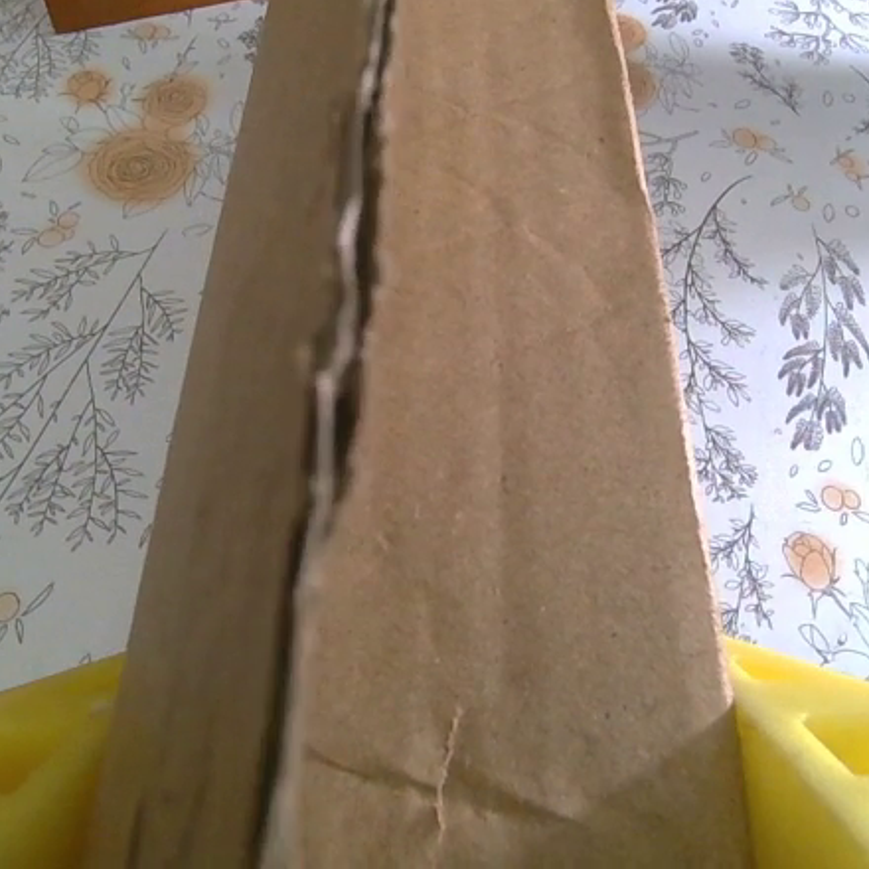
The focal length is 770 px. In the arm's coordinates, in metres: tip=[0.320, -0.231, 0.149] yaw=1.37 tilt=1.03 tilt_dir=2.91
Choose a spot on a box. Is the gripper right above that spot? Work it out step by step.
Box: at (425, 632)
Going straight down, the gripper lands at: (432, 677)
Offset right in the image ≈ -0.002 m
Offset up in the image ≈ -0.002 m
Image right, in the arm's axes = (cos(yaw), sin(yaw)) = (cos(1.37), sin(1.37)) = (0.199, 0.980)
Image up, in the arm's axes = (-sin(yaw), cos(yaw)) = (-0.980, 0.199)
Move = offset right · image right + offset up · image up = -0.002 · (0.199, 0.980) + (-0.002) · (-0.980, 0.199) = (0.002, -0.002) m
New position = tip + move = (0.320, -0.231) + (0.002, -0.002) = (0.322, -0.233) m
Distance to move = √(0.002² + (-0.002)²) = 0.003 m
Lined up (within 0.02 m)? 0.003 < 0.02, so yes
